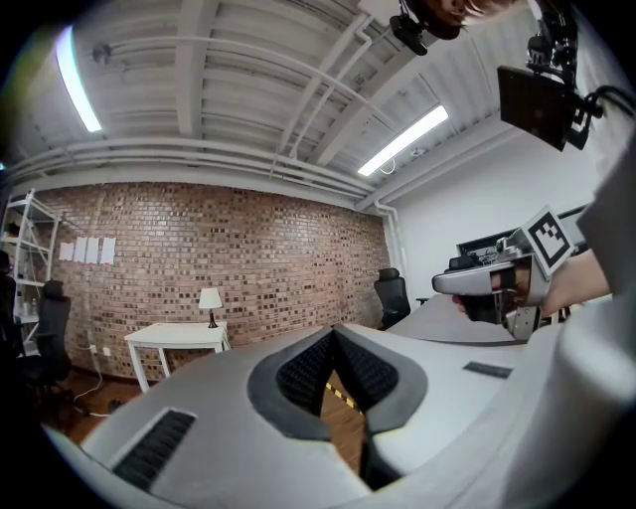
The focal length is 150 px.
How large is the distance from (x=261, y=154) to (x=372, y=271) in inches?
94.90

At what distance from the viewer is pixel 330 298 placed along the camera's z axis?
2.046 m

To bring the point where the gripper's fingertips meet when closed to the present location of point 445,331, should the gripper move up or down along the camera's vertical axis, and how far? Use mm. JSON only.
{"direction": "down", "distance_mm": 355}

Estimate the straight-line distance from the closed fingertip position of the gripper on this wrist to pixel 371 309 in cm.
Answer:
260.0

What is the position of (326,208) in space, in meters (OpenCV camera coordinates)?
(-0.009, -0.693, 2.350)

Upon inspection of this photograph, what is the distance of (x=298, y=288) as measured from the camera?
183.6cm

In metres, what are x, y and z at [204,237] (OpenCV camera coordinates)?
(-1.334, -0.155, 1.356)

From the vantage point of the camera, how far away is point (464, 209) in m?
1.750

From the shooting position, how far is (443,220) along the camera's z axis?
202.7 cm

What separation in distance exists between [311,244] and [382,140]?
178.0cm

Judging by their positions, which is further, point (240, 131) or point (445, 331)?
point (240, 131)

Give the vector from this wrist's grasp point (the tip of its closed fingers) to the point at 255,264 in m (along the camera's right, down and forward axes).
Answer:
(-0.825, 0.103, 1.508)

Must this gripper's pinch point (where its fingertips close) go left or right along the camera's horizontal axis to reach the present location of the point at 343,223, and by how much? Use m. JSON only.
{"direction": "right", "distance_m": 0.265}

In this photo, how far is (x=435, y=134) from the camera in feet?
4.946

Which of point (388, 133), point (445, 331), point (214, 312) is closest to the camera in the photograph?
point (445, 331)

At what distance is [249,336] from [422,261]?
2.769 meters

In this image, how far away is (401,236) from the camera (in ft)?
8.338

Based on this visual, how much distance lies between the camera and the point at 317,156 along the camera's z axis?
1.751 meters

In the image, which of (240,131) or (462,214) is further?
(462,214)

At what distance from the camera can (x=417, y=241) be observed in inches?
94.51

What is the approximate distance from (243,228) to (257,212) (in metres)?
0.274

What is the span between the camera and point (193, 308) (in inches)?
45.77

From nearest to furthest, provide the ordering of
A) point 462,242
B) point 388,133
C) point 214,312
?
point 214,312 < point 388,133 < point 462,242

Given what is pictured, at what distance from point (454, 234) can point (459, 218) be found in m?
0.259

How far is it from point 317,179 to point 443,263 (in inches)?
91.81

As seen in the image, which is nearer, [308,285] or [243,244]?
[243,244]

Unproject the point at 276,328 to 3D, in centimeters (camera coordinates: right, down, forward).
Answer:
(-58.5, 90.2, 158.2)
